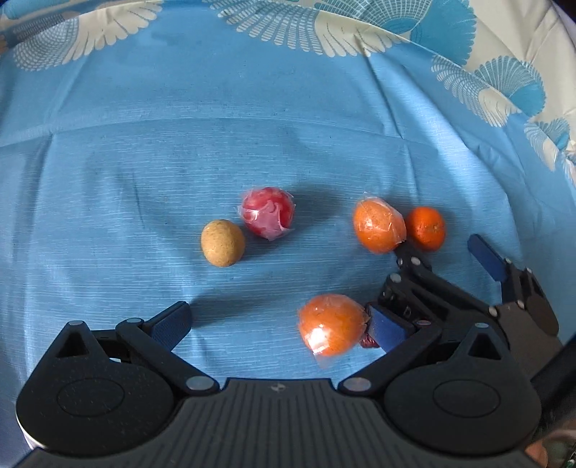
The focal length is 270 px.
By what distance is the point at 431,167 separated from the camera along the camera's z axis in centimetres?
22.4

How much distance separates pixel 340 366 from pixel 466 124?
1.081ft

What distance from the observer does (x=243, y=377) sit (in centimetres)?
14.3

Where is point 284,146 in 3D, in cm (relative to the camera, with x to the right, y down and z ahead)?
(0.3, -7.0, 19.2)

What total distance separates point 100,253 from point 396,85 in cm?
32.3

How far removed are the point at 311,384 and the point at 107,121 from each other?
221 millimetres

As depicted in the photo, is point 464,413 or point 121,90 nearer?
point 464,413

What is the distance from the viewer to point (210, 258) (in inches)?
5.80

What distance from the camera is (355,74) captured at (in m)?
0.235

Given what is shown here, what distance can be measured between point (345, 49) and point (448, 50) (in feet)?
0.681

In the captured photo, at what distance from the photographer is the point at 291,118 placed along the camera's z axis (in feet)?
0.656

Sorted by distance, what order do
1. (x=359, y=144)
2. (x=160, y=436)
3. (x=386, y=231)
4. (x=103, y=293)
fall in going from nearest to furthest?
(x=160, y=436) < (x=103, y=293) < (x=386, y=231) < (x=359, y=144)

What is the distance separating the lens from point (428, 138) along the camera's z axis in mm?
234

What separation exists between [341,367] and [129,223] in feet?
0.542

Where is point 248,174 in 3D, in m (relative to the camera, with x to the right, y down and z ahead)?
(-0.022, -0.045, 0.179)

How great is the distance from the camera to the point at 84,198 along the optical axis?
0.484 feet

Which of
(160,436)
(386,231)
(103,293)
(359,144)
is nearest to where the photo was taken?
(160,436)

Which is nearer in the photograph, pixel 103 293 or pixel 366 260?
pixel 103 293

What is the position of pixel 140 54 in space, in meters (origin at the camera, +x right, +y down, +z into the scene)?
(-0.137, -0.181, 0.187)

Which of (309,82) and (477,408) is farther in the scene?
(309,82)

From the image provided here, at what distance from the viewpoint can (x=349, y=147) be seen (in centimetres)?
20.5

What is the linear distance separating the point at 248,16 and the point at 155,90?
15.3cm

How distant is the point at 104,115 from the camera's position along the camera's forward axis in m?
0.165
